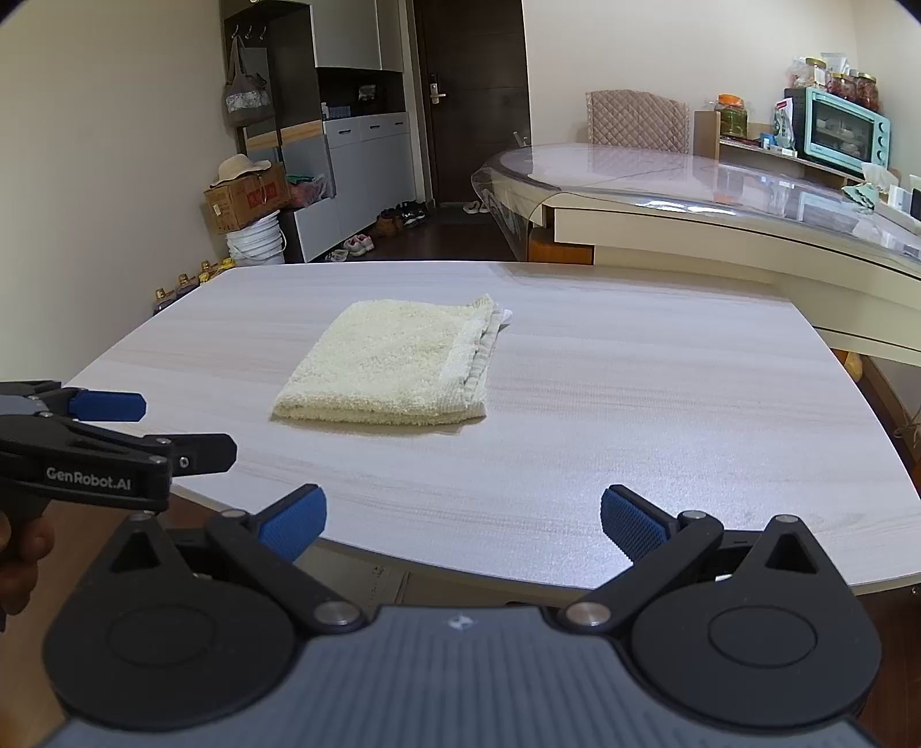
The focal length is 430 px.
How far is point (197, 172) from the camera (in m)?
1.661
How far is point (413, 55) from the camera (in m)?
2.640
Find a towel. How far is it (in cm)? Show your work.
Position in the image: (388, 362)
Endpoints: (297, 367), (489, 358)
Apparent size = √((489 - 297)² + (367 - 358)²) = 192 px
Actual size ≈ 13.7 cm
Distance = focal length × actual size / apparent size = 430 × 13.7 / 192 = 30.7 cm
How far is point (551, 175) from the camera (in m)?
0.471
